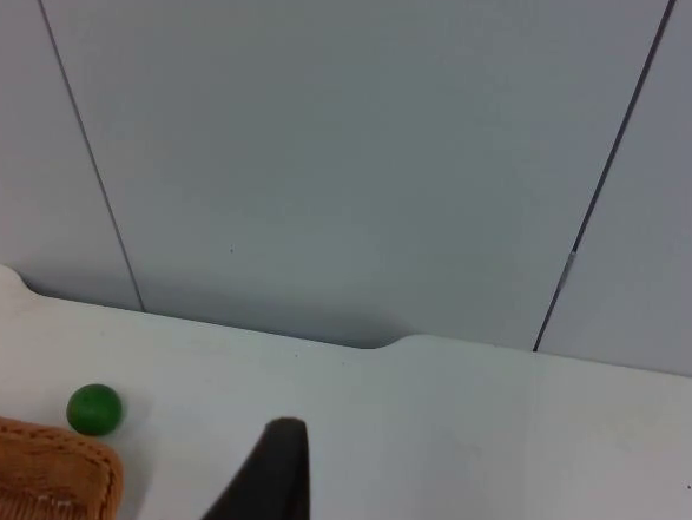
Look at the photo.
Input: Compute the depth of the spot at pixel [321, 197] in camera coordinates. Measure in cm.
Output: 59.0 centimeters
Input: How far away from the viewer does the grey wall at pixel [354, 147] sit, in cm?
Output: 54.3 centimeters
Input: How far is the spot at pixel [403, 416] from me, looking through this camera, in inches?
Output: 25.4 inches
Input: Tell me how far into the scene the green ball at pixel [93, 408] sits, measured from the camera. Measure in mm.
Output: 605 millimeters
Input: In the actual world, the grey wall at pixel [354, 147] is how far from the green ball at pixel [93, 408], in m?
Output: 0.309 meters
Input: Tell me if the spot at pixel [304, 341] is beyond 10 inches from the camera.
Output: yep
